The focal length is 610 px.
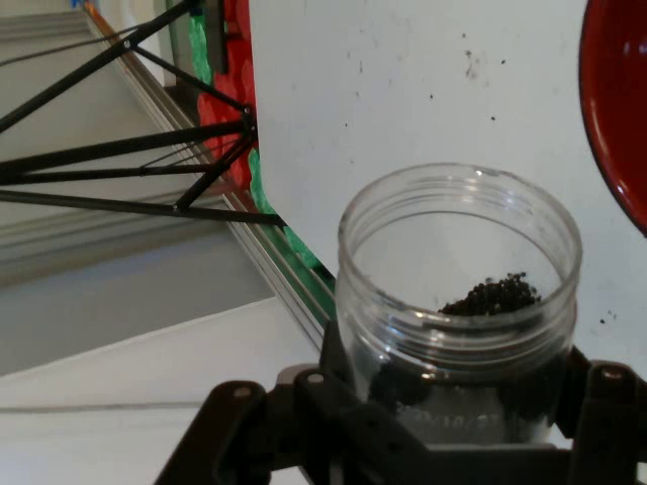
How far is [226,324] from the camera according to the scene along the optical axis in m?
0.942

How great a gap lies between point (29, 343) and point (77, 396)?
0.142 meters

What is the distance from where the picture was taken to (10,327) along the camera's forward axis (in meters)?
0.925

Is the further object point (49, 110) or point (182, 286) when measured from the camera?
point (49, 110)

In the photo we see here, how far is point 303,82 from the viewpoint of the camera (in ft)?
2.107

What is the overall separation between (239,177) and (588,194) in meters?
0.844

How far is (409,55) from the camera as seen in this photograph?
1.508ft

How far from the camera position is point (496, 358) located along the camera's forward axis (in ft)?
0.446

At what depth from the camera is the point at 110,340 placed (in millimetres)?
910

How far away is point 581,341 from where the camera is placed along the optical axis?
371mm

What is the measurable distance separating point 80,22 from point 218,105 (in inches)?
64.03

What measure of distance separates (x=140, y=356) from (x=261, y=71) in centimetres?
44.0

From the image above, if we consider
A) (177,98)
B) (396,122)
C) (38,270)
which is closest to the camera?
(396,122)

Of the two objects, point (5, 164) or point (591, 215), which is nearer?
point (591, 215)

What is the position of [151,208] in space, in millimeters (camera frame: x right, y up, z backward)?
(-233, 46, -827)

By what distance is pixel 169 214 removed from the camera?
0.840 meters

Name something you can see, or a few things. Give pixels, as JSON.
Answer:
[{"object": "jar", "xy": [461, 302]}]

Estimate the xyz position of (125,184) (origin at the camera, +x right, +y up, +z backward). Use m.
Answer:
(-0.395, 0.117, -1.227)
